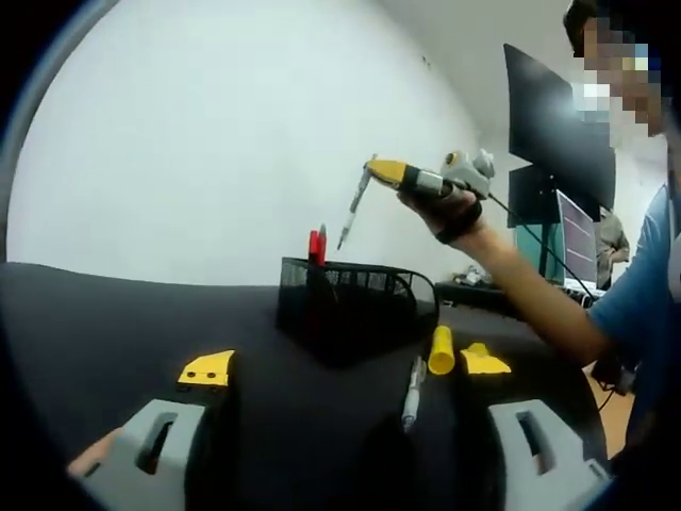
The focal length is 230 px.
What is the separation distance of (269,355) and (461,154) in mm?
362

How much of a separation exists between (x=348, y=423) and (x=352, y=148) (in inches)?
30.69

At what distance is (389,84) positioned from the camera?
2.741 ft

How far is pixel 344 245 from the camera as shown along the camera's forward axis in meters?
0.754

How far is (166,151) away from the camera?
351 mm

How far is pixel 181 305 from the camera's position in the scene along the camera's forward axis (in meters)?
0.293

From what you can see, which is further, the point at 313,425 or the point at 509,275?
the point at 509,275

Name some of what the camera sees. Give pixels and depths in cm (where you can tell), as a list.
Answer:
- glue stick (439, 349): 21.9 cm
- silver pen (351, 216)
- black mesh holder (356, 303)
- worktop (117, 319)

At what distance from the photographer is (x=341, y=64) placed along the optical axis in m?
0.638

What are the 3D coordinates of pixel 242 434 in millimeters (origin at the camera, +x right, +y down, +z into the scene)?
(-64, 111, 96)

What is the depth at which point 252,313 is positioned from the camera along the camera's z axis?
0.340m

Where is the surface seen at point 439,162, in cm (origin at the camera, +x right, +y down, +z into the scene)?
(56.4, -55.6, 117.6)

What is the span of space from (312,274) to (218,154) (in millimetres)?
423

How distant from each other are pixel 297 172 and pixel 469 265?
5.370ft

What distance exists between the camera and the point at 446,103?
1.247 meters

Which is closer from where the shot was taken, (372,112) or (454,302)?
(372,112)

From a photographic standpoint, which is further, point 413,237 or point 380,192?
point 413,237

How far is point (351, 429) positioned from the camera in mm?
122
